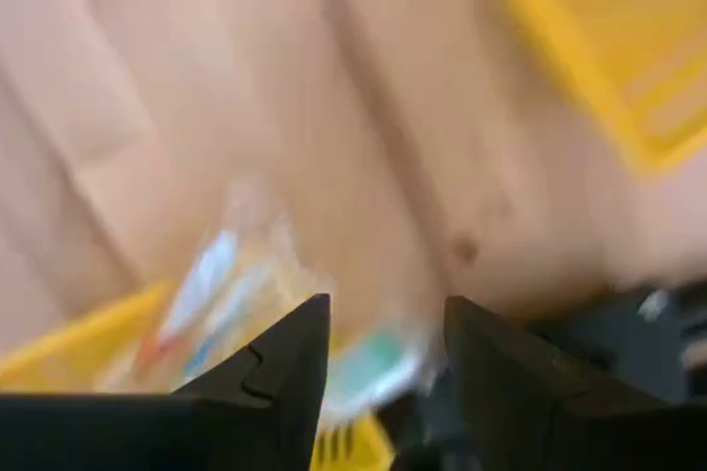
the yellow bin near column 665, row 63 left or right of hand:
Right.
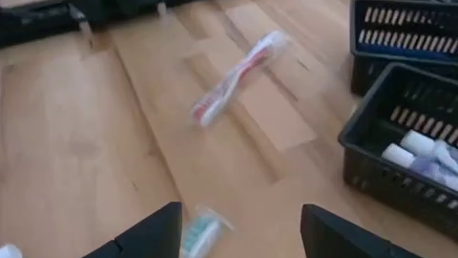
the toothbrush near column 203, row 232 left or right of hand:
Left.
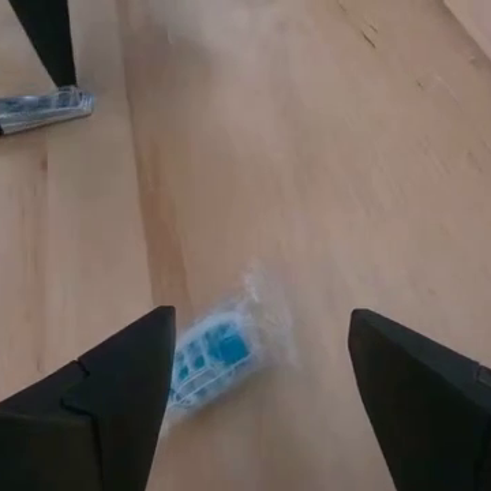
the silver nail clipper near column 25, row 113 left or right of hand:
Left.
